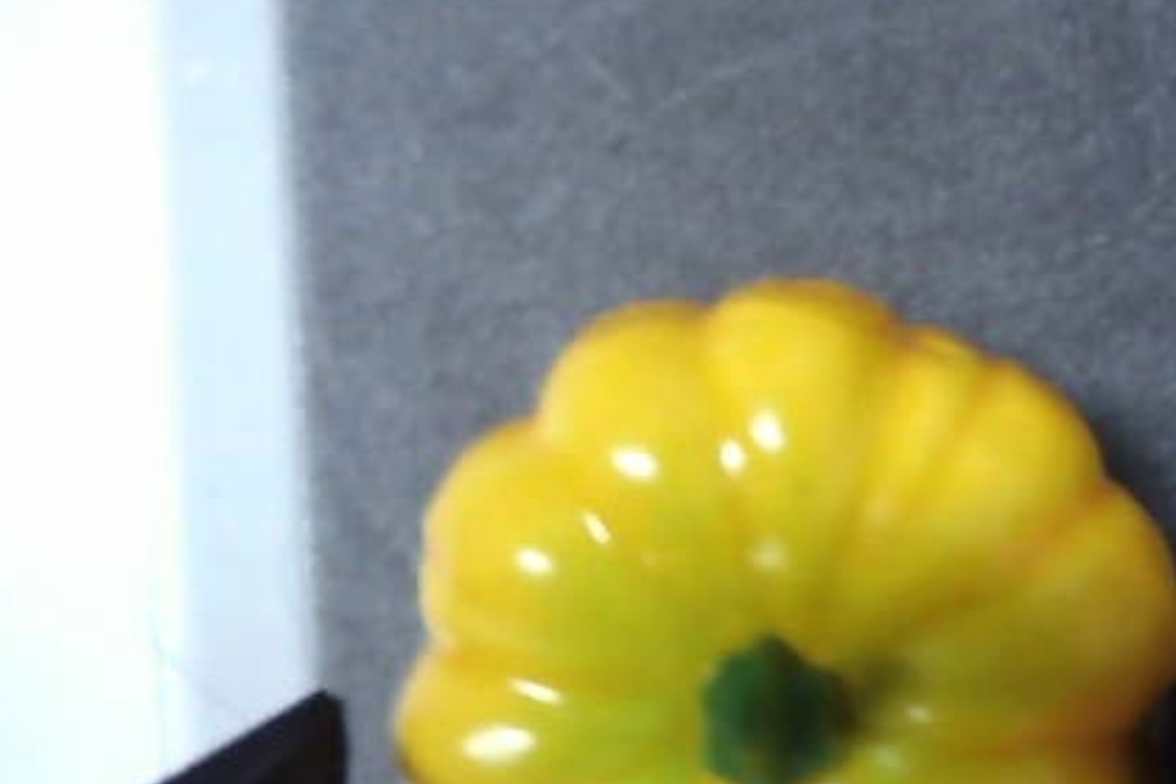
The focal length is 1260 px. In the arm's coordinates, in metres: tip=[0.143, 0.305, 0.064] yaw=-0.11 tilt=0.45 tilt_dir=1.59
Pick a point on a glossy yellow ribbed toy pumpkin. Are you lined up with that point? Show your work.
Glossy yellow ribbed toy pumpkin: pixel (788, 681)
Where the gripper would land: (763, 730)
Offset right in the picture ≈ 0.003 m
Offset up in the picture ≈ 0.006 m
Picture right, in the arm's axes = (cos(yaw), sin(yaw)) = (cos(-0.11), sin(-0.11)) = (0.994, -0.110)
Picture up, in the arm's axes = (-sin(yaw), cos(yaw)) = (0.110, 0.994)
Move = offset right · picture right + offset up · picture up = 0.003 · (0.994, -0.110) + 0.006 · (0.110, 0.994) = (0.004, 0.006) m
Target = tip + move = (0.143, 0.305) + (0.004, 0.006) = (0.147, 0.311) m
Length of the move = √(0.004² + 0.006²) = 0.007 m
Lined up (within 0.02 m)? 0.007 < 0.02, so yes
